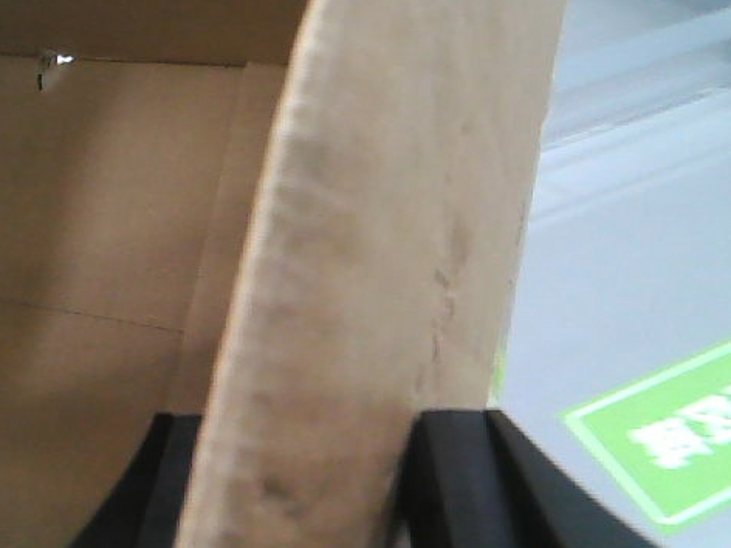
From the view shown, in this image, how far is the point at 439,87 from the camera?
4.23 inches

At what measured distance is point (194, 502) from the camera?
0.224 feet

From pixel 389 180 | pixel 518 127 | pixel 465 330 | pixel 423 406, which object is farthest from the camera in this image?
pixel 518 127

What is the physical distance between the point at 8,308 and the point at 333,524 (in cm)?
33.2

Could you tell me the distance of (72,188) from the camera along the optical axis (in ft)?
1.23

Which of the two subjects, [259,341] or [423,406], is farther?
[423,406]

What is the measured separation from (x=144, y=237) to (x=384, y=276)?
28.7cm

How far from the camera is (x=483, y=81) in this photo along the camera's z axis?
13.0 cm

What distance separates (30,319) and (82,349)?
33mm

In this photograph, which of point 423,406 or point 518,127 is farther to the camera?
point 518,127

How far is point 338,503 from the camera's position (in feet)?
0.27

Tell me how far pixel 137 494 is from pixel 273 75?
296 mm

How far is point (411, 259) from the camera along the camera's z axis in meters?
0.10

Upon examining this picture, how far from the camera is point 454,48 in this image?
11.2cm

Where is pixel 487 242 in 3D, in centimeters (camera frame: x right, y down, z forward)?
(2.4, -0.6, 15.5)

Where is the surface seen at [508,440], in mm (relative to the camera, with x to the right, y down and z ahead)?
(17, 20, 97)

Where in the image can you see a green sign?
(706,432)

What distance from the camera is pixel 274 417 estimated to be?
0.235ft
